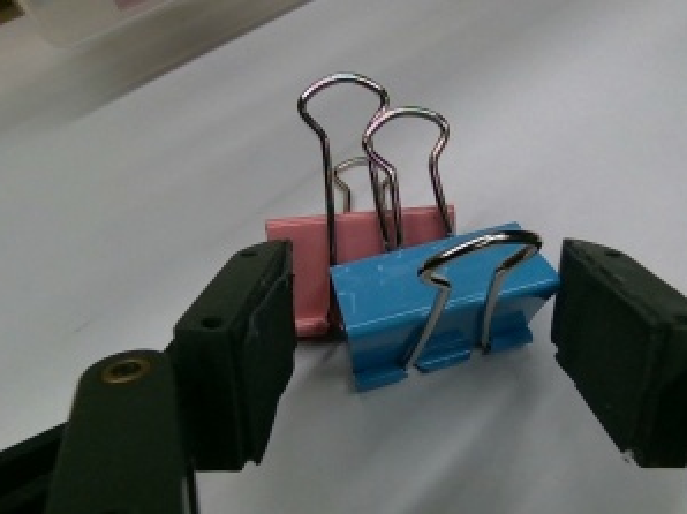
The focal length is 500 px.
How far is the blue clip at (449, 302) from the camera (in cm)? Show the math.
True span ≈ 3.9 cm
Opposite edges: (346, 329), (556, 276)
Span in pixels = sqrt((556 - 346)^2 + (329 - 276)^2) = 217 px
Distance = focal length * true span / span in pixels = 500 * 3.9 / 217 = 9.0 cm
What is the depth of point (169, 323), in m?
0.120
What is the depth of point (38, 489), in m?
0.059
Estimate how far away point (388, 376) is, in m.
0.111
